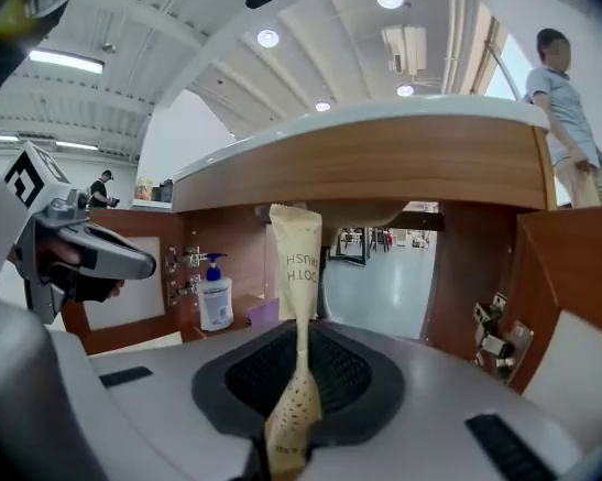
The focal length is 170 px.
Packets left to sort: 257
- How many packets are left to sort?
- There are 257 packets left to sort.
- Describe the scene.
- A paper packet is held up in front of an open wooden cabinet under a pale countertop, with a pump bottle inside. Another hand-held gripper is on the left, and two people stand in the background. The room is bright, with a white ceiling and several lights.
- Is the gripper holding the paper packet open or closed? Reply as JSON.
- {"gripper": "closed"}
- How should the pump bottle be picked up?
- Upright, by its body, without pressing the pump.
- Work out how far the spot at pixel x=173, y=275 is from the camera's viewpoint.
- Maybe 32.1 cm.
